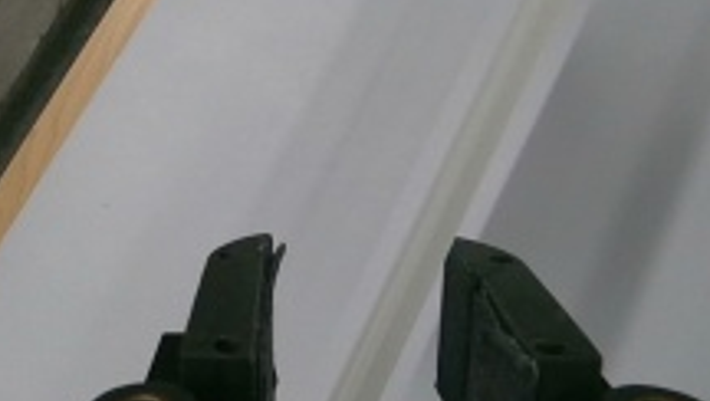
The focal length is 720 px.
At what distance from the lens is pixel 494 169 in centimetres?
33.9

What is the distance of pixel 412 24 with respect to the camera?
1.288ft

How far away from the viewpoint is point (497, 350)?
0.280 feet

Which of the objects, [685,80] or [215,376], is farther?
[685,80]

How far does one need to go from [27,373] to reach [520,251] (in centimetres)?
26.0

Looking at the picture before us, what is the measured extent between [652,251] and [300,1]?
9.40 inches

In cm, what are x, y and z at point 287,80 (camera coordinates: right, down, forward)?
(-3.8, -6.6, 40.0)

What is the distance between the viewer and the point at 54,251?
395mm

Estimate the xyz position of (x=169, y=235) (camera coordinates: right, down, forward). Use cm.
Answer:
(-10.0, 1.9, 37.6)

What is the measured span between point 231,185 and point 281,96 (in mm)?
57

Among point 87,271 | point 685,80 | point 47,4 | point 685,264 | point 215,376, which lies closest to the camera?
point 215,376

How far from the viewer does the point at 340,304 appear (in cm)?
33.0

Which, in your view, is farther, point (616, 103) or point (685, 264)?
point (616, 103)

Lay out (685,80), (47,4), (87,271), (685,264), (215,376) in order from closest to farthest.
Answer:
1. (215,376)
2. (685,264)
3. (685,80)
4. (87,271)
5. (47,4)

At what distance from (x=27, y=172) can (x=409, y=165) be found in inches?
10.02

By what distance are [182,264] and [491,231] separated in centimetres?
15.6

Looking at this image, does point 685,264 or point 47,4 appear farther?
point 47,4

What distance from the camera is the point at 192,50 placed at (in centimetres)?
43.2

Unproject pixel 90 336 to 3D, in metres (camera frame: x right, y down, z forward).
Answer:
(-0.140, 0.072, 0.362)

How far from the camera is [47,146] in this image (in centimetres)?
45.3

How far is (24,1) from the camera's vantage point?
1532mm

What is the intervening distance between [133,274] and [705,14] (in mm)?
303

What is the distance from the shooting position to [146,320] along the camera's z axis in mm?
356
